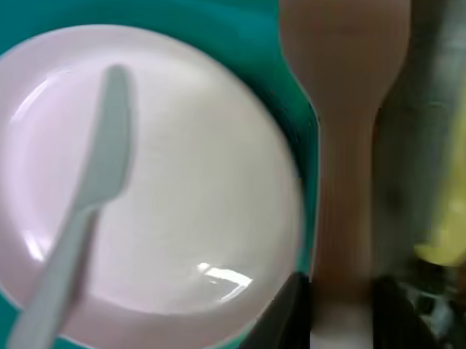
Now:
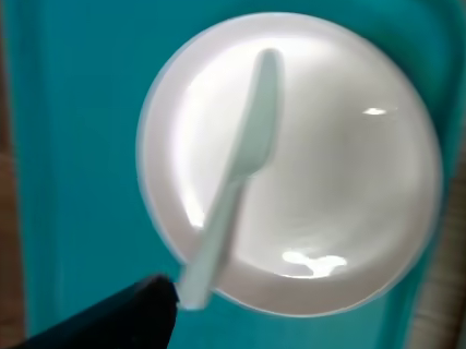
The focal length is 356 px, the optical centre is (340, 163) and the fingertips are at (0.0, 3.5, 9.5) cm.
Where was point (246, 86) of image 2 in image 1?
[92, 106]
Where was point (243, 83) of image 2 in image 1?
[88, 102]
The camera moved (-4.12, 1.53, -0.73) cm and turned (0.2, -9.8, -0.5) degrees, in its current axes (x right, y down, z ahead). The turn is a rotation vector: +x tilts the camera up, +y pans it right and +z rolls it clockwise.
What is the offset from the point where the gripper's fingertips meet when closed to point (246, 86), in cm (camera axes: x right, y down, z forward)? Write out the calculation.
Match in image 1: (92, 106)
Lens distortion: small
With the camera's turn undone = (92, 106) rotated by (-0.2, 9.8, 0.5) degrees = (174, 111)
Disparity in x = 174 − 246 = -72 px
Pixels from centre = 174 − 340 = -166 px
Depth = (focal length × move right − pixels from centre × move ahead) ÷ disparity = (356 × (-4.12) − (-166) × (-0.73)) ÷ (-72) = (-1466.72 − 121.18) ÷ (-72) = -1587.9 ÷ (-72) = 22.1 cm
Right of the camera = (x − centre x) × depth ÷ focal length = (246 − 340) × 22.1 ÷ 356 = -5.8 cm
Down from the camera = (y − centre y) × depth ÷ focal length = (86 − 163) × 22.1 ÷ 356 = -4.8 cm
Offset = (right, down, depth) − fingertips = (-5.8, -4.8, 22.1) − (0.0, 3.5, 9.5) = (-5.8, -8.3, 12.6) cm
Between the fingers? no
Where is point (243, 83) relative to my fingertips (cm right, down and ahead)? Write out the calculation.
Match in image 1: (88, 102)
Lens distortion: small
With the camera's turn undone = (88, 102) rotated by (-0.2, 9.8, 0.5) degrees = (171, 107)
Disparity in x = 171 − 243 = -72 px
Pixels from centre = 171 − 340 = -169 px
Depth = (focal length × move right − pixels from centre × move ahead) ÷ disparity = (356 × (-4.12) − (-169) × (-0.73)) ÷ (-72) = (-1466.72 − 123.37) ÷ (-72) = -1590.09 ÷ (-72) = 22.1 cm
Right of the camera = (x − centre x) × depth ÷ focal length = (243 − 340) × 22.1 ÷ 356 = -6.0 cm
Down from the camera = (y − centre y) × depth ÷ focal length = (83 − 163) × 22.1 ÷ 356 = -5.0 cm
Offset = (right, down, depth) − fingertips = (-6.0, -5.0, 22.1) − (0.0, 3.5, 9.5) = (-6.0, -8.5, 12.6) cm
Between the fingers? no
